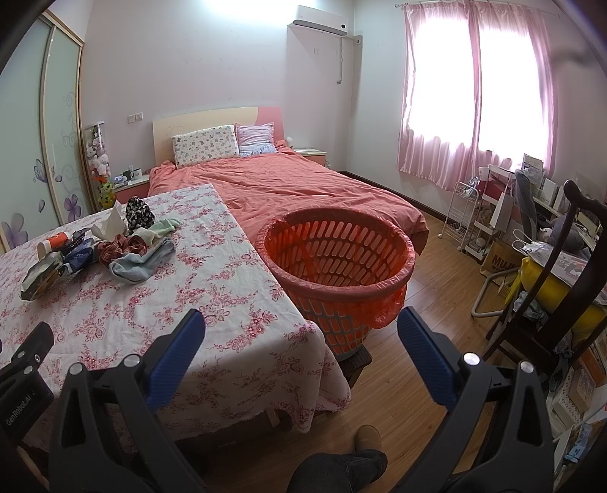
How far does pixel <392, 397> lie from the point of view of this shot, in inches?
30.8

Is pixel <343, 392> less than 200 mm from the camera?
Nope

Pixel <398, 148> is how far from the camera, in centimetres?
249.1

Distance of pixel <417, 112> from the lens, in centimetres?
209.4

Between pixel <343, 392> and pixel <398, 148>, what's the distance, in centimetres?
285.2

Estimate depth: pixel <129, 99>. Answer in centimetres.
156.5

